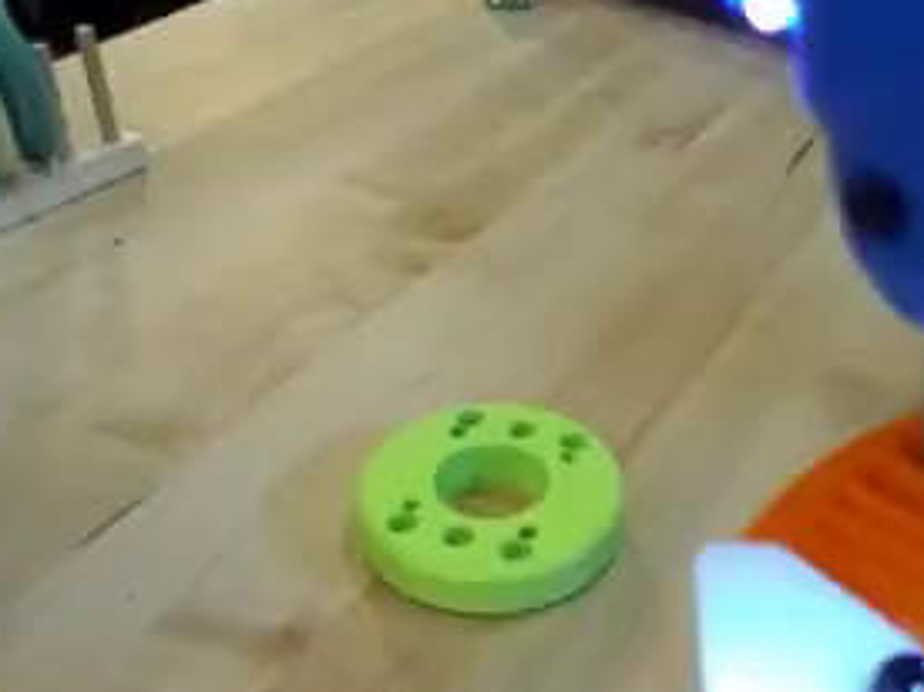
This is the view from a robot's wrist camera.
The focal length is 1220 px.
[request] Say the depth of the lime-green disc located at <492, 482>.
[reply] 42.2 centimeters
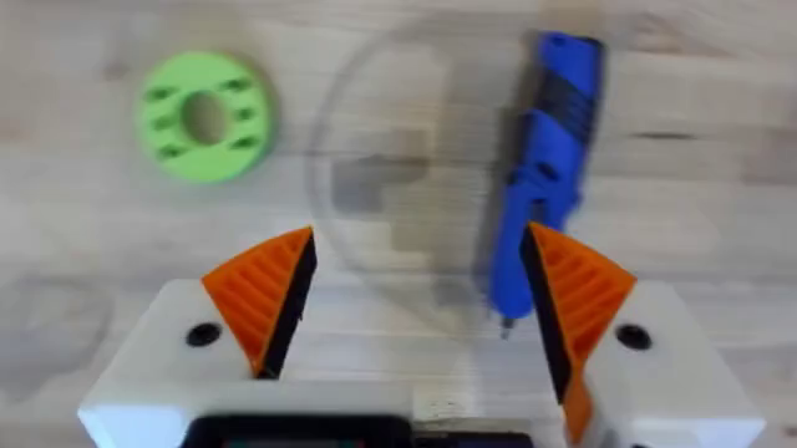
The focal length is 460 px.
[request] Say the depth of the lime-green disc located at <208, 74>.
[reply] 30.7 centimeters
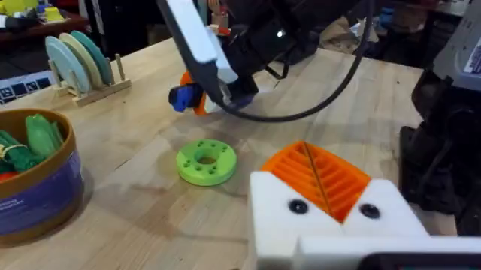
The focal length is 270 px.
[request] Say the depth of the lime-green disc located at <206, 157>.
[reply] 42.6 centimeters
